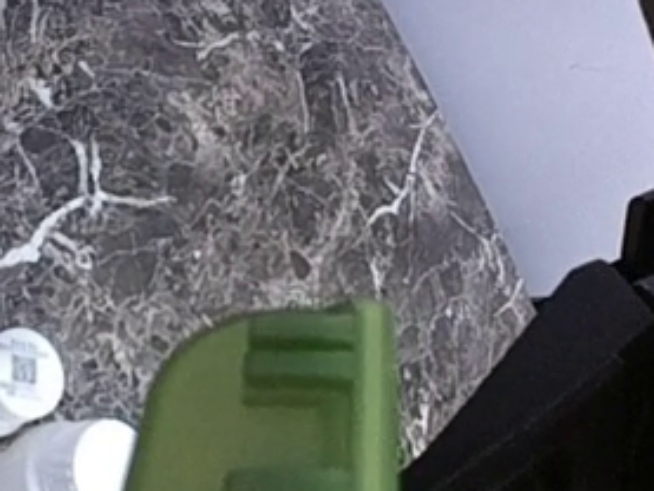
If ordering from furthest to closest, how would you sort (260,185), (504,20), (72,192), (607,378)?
(504,20) → (260,185) → (72,192) → (607,378)

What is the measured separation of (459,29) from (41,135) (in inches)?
18.76

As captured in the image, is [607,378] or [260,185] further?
[260,185]

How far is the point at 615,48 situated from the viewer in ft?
2.151

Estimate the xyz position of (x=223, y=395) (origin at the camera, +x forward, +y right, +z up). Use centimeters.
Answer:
(7.2, -0.9, -1.3)

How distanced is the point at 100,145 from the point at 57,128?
2.3 cm

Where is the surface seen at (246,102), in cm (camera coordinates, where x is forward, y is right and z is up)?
(43.0, -4.3, 7.7)

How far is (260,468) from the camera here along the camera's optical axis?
6.4 cm

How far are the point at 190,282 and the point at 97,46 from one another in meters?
0.113

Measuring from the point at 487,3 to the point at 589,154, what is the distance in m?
0.163

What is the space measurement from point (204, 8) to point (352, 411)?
1.270 ft

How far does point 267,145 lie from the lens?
43.4 centimetres

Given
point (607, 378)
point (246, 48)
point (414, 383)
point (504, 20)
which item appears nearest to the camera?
point (607, 378)

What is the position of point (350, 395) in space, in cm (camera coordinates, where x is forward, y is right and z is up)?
(7.1, 0.2, -1.3)

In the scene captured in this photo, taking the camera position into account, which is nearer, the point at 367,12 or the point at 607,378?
the point at 607,378

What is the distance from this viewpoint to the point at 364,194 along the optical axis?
1.669 ft

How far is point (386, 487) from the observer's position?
6.4 cm

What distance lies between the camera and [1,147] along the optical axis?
28.2cm

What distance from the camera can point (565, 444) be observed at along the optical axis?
14.0 centimetres

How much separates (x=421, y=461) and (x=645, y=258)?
0.209 feet

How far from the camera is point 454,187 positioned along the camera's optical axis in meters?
0.639

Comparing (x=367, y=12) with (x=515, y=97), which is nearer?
(x=367, y=12)

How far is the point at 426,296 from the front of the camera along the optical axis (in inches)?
21.26
